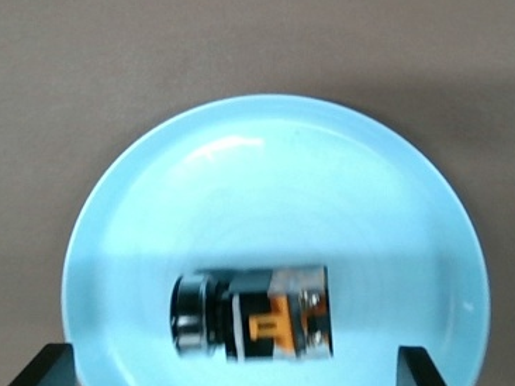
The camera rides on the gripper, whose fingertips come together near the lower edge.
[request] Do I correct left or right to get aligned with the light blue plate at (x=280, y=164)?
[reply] Pretty sure it's right.
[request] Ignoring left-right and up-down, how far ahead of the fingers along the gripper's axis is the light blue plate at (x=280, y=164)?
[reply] Around 0.081m to go.
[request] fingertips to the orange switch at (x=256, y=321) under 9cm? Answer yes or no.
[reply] Yes.
